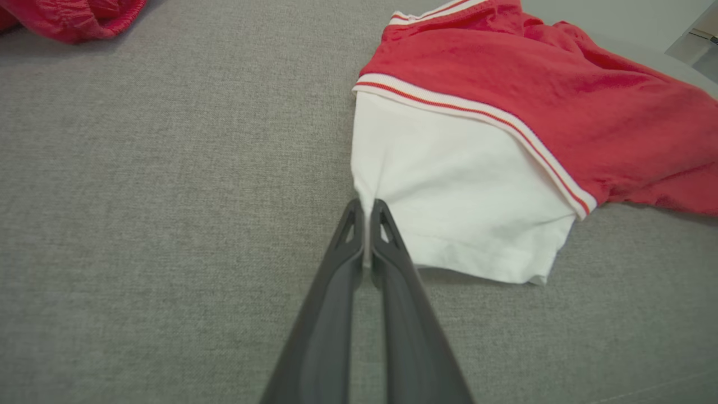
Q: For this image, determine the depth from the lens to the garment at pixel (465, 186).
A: The z-distance from the camera to the garment at pixel (465, 186) is 5.8 inches.
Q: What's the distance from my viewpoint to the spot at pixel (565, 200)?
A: Along the camera's viewing axis, the spot at pixel (565, 200) is 6.1 inches out.
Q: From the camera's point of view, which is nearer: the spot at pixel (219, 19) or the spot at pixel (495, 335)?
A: Measured from the camera, the closer of the spot at pixel (219, 19) and the spot at pixel (495, 335) is the spot at pixel (495, 335).
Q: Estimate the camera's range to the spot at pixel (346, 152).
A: The distance from the camera to the spot at pixel (346, 152) comes out to 6.1 inches.
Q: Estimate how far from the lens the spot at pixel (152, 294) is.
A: Seen from the camera, the spot at pixel (152, 294) lies at a depth of 4.3 inches.
